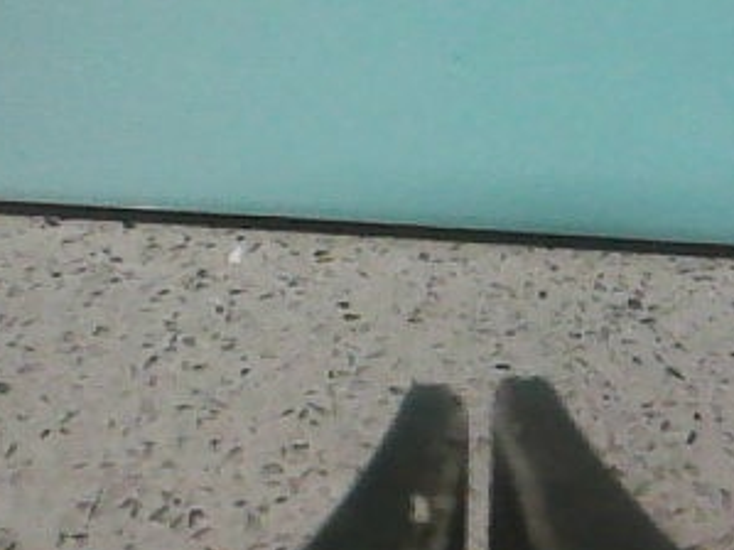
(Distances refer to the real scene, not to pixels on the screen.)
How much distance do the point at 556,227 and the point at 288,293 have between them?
48 mm

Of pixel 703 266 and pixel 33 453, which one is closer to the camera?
pixel 33 453

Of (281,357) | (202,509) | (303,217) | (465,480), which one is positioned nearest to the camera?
(465,480)

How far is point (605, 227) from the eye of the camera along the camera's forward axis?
0.21 meters

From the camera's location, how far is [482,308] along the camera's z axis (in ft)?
0.67

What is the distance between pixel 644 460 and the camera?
0.18m

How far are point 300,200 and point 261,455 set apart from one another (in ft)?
0.17

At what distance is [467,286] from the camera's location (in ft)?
0.68

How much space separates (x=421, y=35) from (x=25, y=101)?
6.6 centimetres

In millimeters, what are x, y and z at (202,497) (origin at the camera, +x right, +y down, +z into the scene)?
(-22, 31, 174)

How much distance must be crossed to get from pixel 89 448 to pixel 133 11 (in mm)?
65

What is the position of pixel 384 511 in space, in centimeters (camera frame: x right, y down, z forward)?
(0.1, 1.7, 8.7)

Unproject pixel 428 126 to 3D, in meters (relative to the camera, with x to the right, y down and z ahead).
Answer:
(0.010, -0.024, 0.197)

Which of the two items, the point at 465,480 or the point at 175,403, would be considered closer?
the point at 465,480

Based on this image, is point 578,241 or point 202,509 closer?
point 202,509

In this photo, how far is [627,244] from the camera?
217 millimetres

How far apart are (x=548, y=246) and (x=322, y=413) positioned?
5.6cm

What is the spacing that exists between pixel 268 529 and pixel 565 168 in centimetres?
7.6

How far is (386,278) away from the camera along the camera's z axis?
0.21 meters

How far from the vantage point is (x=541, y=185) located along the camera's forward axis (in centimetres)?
20.4

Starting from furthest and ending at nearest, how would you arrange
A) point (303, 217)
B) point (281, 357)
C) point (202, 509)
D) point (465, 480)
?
point (303, 217), point (281, 357), point (202, 509), point (465, 480)

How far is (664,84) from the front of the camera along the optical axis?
18.6cm

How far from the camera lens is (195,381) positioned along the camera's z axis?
0.19 meters
